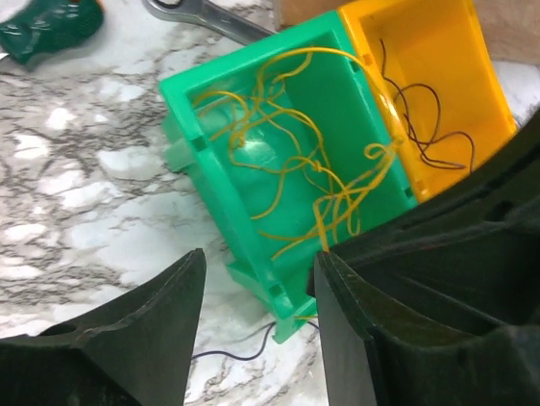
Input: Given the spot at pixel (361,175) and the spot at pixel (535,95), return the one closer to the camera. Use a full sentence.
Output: From the camera's viewpoint, the closer of the spot at pixel (361,175) and the spot at pixel (535,95) is the spot at pixel (361,175).
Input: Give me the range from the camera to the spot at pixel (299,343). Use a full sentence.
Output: The spot at pixel (299,343) has a depth from the camera of 301 millimeters.
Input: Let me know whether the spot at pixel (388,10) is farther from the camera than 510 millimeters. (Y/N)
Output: N
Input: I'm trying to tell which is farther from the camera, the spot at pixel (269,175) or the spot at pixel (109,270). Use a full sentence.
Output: Between the spot at pixel (269,175) and the spot at pixel (109,270), the greater distance from the camera belongs to the spot at pixel (269,175).
